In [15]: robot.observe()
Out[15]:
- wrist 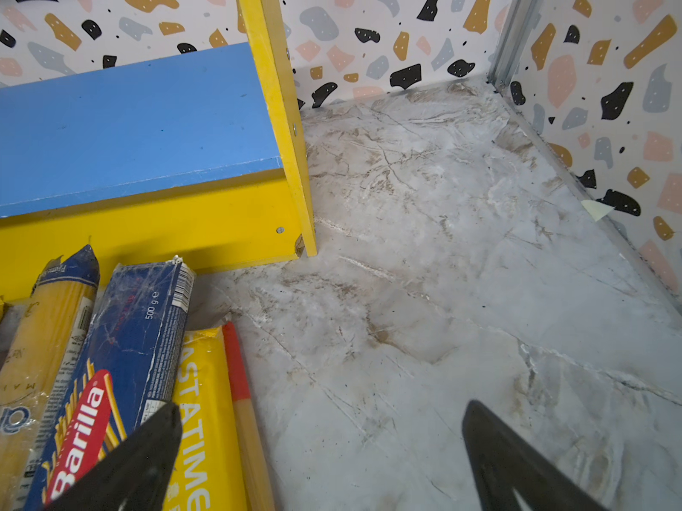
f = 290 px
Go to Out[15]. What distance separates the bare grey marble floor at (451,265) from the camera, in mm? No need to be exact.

329mm

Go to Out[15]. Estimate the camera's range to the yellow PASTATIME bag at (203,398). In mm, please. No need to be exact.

221mm

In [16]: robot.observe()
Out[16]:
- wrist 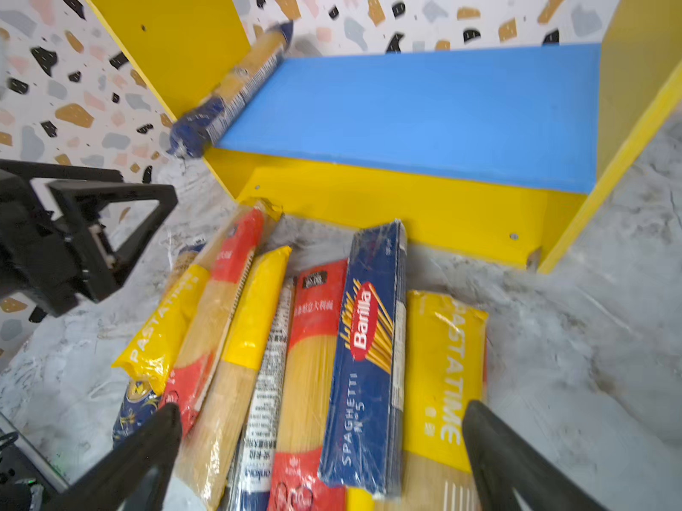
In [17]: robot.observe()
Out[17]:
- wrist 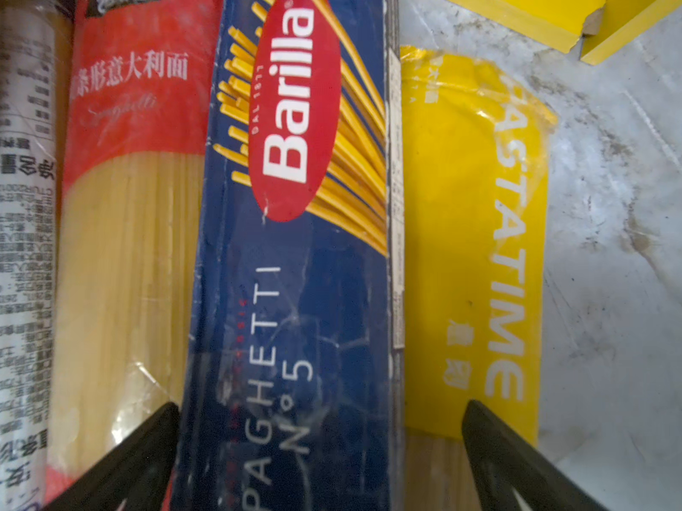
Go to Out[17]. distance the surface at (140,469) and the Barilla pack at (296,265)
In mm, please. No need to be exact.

63mm

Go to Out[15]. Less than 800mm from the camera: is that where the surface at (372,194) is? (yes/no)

Yes

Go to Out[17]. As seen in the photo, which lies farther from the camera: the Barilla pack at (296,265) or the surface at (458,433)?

The surface at (458,433)

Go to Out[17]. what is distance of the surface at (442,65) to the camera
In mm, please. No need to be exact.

126mm

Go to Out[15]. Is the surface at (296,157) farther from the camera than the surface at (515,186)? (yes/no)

No

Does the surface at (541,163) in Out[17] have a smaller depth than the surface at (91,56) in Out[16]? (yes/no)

Yes

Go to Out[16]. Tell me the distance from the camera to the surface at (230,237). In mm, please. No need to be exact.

403mm

